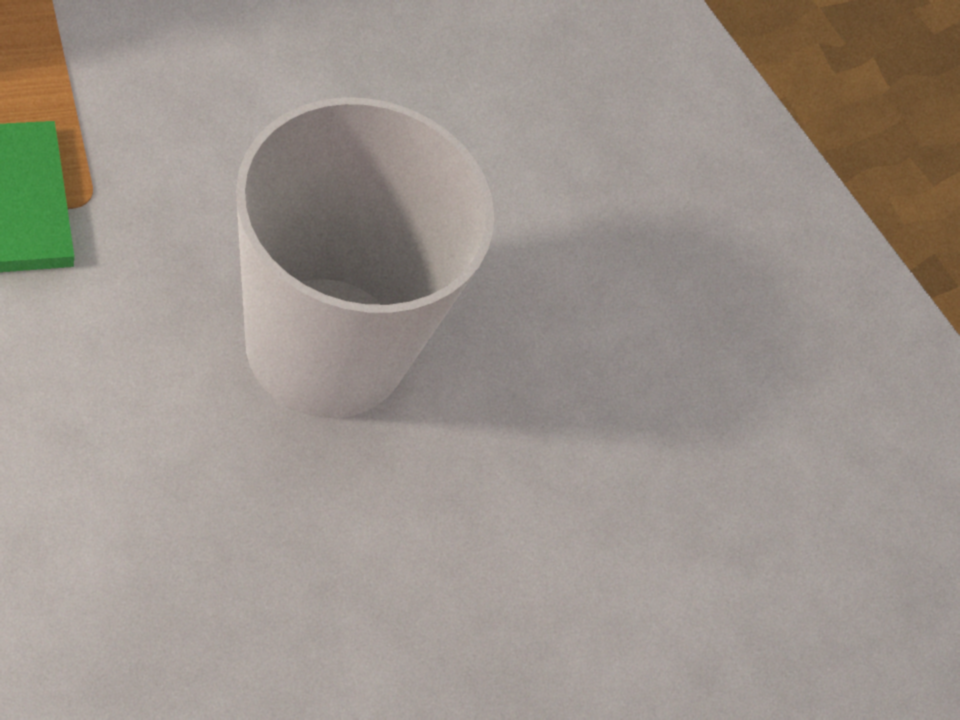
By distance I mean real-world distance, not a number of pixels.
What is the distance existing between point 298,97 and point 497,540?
0.212 metres

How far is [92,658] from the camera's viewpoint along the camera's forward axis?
65.4cm

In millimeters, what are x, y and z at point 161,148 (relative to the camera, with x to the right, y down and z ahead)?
(-128, -85, 767)

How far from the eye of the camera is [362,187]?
70.7 centimetres

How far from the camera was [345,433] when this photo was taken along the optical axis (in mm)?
719

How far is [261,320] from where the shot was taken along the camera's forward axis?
674mm

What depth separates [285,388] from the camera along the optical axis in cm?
70.6

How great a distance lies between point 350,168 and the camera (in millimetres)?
699

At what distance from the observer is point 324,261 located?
73.8 centimetres

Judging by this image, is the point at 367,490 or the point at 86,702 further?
the point at 367,490

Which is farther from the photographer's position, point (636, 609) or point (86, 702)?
point (636, 609)

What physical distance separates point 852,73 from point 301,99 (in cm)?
118.7

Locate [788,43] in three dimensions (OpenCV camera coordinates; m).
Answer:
(0.304, -0.312, 1.884)

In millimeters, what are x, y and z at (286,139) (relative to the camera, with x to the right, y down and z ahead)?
(-68, -77, 671)

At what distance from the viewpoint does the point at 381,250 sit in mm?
728

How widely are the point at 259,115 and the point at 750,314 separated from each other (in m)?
0.218

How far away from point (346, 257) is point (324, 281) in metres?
0.016

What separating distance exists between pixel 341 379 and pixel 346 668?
10.2cm

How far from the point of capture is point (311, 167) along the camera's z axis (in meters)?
0.693

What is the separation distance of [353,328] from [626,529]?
0.147 metres

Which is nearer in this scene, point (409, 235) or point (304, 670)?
point (304, 670)
